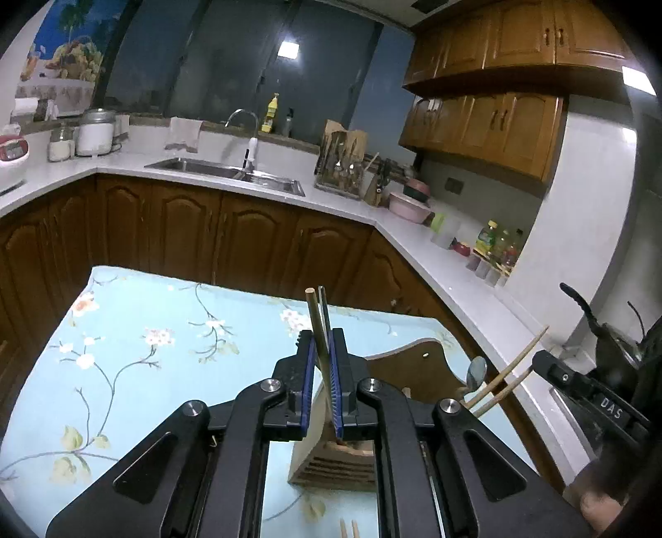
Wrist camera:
Q1. is the surface at (x=370, y=175) closer than 200cm to the camera
[a] Yes [b] No
A1. a

Q2. Any idea how far the surface at (x=129, y=273) is from the surface at (x=478, y=240)?
[a] 81.8cm [b] 134.7cm
A2. b

Q3. please estimate depth for the surface at (x=436, y=384)
[a] 19.9cm [b] 13.8cm [c] 28.6cm [d] 41.2cm
A3. a

Q4. I'm checking: the surface at (x=129, y=273) further than 20cm from the camera?
[a] No [b] Yes
A4. b

Q5. distance camera the surface at (x=505, y=379)
[a] 74.0cm [b] 39.6cm
A5. b

Q6. how far away is the surface at (x=459, y=248) from the camera in this shot
[a] 68.8cm [b] 39.8cm [c] 119.0cm
A6. c

Q7. How far off is the surface at (x=478, y=240) from whoever took this picture?
[a] 475.9cm [b] 107.5cm [c] 1001.4cm [d] 226.2cm
A7. b

Q8. Quick check: how far is the surface at (x=302, y=267) from the surface at (x=436, y=384)?
[a] 47.3cm [b] 31.3cm [c] 107.6cm [d] 71.3cm
A8. c

